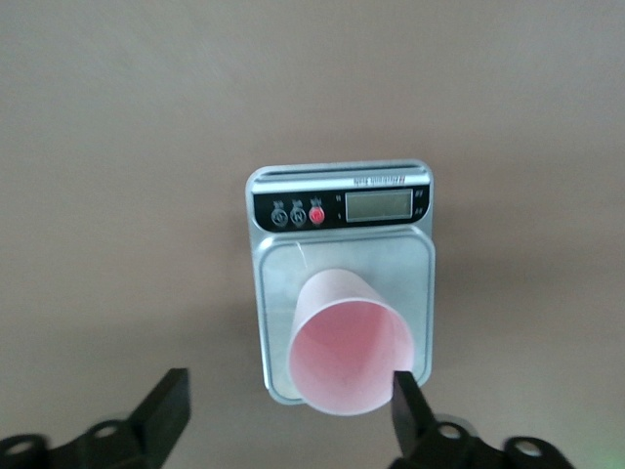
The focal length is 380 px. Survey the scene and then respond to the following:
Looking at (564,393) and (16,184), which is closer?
(16,184)

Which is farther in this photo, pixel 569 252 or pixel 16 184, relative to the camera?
pixel 569 252

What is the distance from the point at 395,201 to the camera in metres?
0.304

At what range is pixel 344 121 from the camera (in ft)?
0.992

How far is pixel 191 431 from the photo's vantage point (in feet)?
1.192

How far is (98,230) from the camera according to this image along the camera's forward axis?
11.93 inches

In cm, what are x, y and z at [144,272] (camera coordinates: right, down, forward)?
(-14.4, 2.8, 31.6)

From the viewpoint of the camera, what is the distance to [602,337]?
38.6cm

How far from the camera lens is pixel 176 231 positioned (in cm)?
31.1

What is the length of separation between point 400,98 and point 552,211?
0.579 feet

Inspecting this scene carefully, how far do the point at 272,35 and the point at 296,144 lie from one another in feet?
0.265

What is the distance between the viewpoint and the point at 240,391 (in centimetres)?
35.8

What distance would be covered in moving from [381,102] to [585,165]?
196 millimetres

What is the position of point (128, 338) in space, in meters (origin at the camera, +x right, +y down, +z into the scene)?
(-0.165, 0.088, 0.331)

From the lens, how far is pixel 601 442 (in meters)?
0.426

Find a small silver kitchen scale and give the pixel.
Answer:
(337, 207)

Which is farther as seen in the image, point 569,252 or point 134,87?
point 569,252

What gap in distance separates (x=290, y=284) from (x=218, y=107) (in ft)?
0.487

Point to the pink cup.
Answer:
(350, 342)
